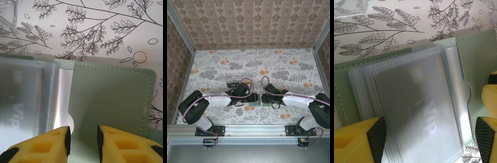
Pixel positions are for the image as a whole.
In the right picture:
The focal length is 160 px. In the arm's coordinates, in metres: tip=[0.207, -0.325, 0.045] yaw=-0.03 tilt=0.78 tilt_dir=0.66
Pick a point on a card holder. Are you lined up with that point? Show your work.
Card holder: at (477, 46)
Where the gripper would land if lowered vertically: (410, 114)
Offset right in the picture ~ 0.077 m
Offset up in the picture ~ 0.055 m
Picture right, in the arm's axes = (cos(yaw), sin(yaw)) = (cos(-0.03), sin(-0.03)) = (1.000, -0.030)
Picture up, in the arm's axes = (-sin(yaw), cos(yaw)) = (0.030, 1.000)
Move = offset right * picture right + offset up * picture up = 0.077 * (1.000, -0.030) + 0.055 * (0.030, 1.000) = (0.079, 0.053) m
Goal = tip + move = (0.207, -0.325) + (0.079, 0.053) = (0.286, -0.272) m
Distance to move = sqrt(0.079**2 + 0.053**2) = 0.095 m
Lined up (within 0.02 m)? 0.095 >= 0.02, so no
